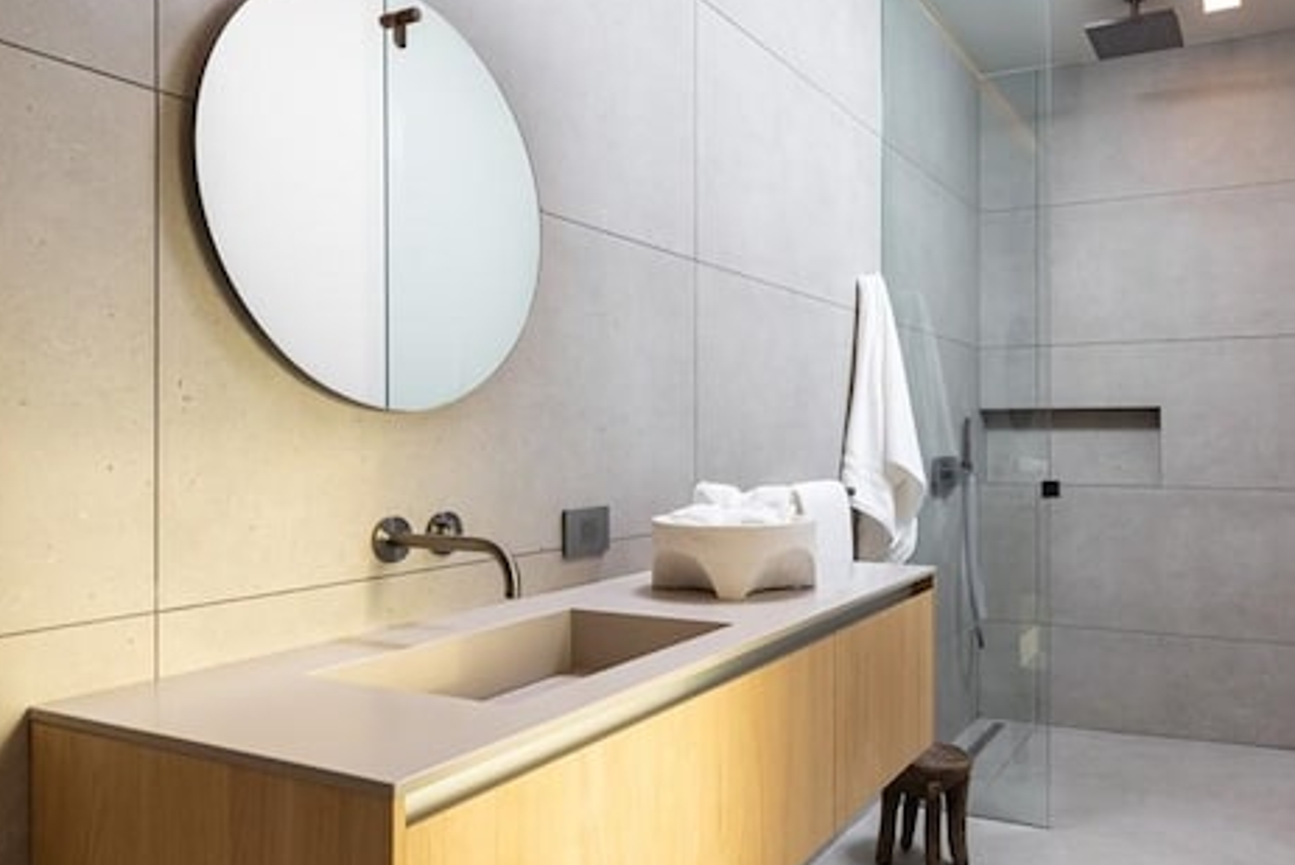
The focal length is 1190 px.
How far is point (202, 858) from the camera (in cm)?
105.1
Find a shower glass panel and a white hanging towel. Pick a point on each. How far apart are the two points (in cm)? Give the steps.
Shower glass panel: pixel (974, 331), depth ≈ 307.5 cm
White hanging towel: pixel (882, 435), depth ≈ 287.4 cm
Difference across the image ≈ 37.1 cm
Depth difference = 307.5 - 287.4 = 20.1 cm
Distance = √(difference across the image² + depth difference²) = √(37.1² + 20.1²) = 42.2 cm
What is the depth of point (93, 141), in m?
1.217
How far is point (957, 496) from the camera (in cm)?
301.0
